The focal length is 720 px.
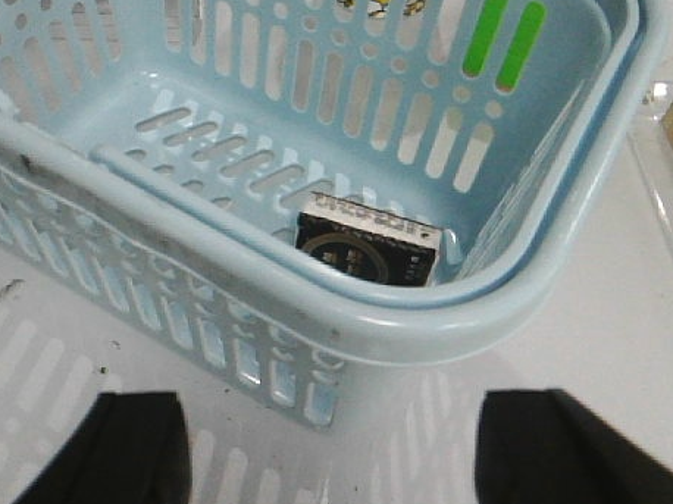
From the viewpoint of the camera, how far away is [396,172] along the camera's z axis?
45.0 cm

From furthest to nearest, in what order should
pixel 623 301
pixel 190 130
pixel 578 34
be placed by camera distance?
pixel 190 130
pixel 623 301
pixel 578 34

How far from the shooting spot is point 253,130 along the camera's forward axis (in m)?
0.473

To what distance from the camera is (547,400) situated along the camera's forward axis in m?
0.110

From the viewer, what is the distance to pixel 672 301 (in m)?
0.443

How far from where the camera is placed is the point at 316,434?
0.371m

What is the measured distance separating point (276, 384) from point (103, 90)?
0.786 feet

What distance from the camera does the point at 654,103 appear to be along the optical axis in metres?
0.518

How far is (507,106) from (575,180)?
0.492 feet

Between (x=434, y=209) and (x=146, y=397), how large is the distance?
35.5cm

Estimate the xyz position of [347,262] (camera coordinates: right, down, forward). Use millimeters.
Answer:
(6, 5, 382)

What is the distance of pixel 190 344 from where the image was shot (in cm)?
35.9

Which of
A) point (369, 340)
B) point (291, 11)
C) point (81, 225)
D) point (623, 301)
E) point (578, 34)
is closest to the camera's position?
point (369, 340)

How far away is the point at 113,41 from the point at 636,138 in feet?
1.184

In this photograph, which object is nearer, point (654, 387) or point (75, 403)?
point (75, 403)

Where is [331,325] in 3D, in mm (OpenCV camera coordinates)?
(-1, 20, 201)

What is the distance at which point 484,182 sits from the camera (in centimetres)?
41.5

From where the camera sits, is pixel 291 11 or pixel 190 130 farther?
pixel 190 130

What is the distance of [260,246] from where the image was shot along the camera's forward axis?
0.208m

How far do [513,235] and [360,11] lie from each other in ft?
0.673

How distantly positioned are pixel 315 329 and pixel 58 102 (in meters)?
0.301

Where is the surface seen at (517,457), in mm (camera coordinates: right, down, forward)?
(24, 27, 97)

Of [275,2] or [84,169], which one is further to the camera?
[275,2]
